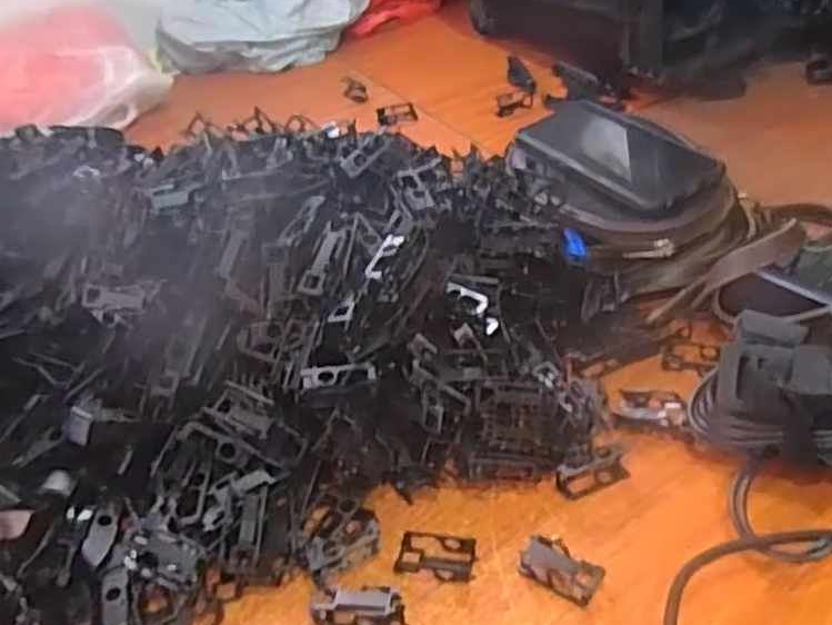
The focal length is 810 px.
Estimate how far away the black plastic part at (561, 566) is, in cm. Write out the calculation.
Edges: (523, 547), (598, 589)
Real span ≈ 4.1 cm
Apparent span = √((598 - 523)² + (589 - 547)²) = 86 px
Depth = focal length × real span / apparent span = 810 × 4.1 / 86 = 38.6 cm
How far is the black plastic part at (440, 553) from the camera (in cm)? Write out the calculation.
Edges: (398, 551), (475, 562)
Real span ≈ 3.9 cm
Apparent span = √((475 - 398)² + (562 - 551)²) = 78 px
Depth = focal length × real span / apparent span = 810 × 3.9 / 78 = 40.5 cm
